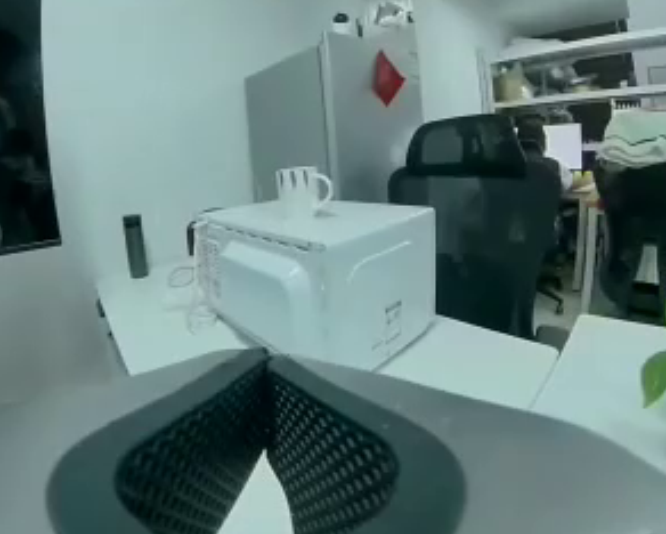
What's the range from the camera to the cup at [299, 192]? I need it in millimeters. 597 mm
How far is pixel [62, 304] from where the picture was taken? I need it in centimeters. 99.8 cm
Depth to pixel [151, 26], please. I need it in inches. 38.1 in
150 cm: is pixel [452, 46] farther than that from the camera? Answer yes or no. yes
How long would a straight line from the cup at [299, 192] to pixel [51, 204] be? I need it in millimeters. 505 mm
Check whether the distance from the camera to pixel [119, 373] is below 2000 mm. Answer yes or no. yes
